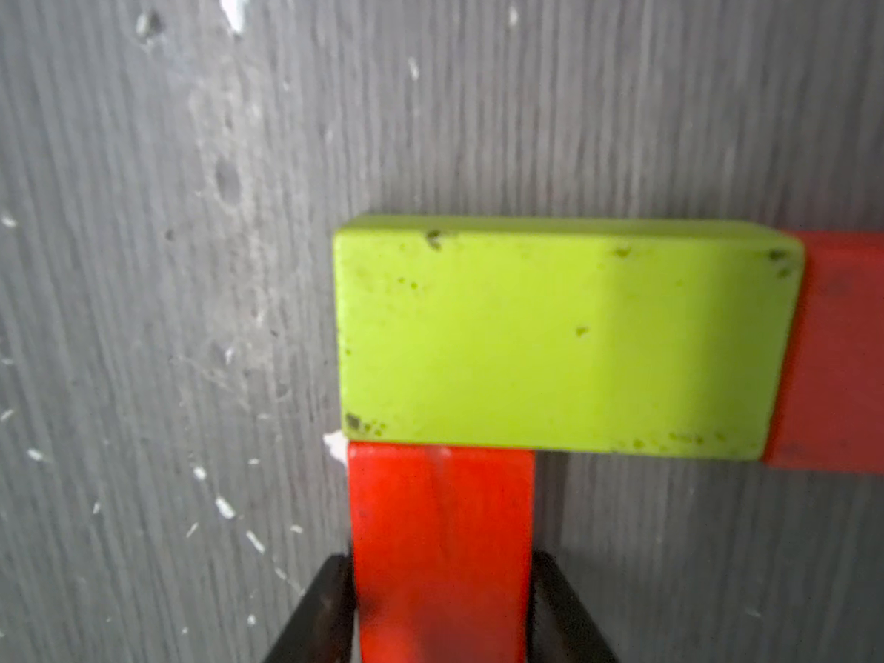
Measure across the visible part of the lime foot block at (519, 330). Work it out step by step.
Physical size ≈ 5.8 cm
Opposite edges: (337, 323), (787, 342)
Size in pixels = √((787 - 337)² + (342 - 323)²) = 450 px
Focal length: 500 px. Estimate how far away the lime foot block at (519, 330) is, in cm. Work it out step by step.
Depth = focal length × physical size / size in pixels = 500 × 5.8 / 450 = 6.4 cm
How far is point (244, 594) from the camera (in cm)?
10.1
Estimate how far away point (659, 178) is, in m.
0.07
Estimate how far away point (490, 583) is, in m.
0.08
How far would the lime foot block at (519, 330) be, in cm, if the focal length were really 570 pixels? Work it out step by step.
Depth = focal length × physical size / size in pixels = 570 × 5.8 / 450 = 7.3 cm
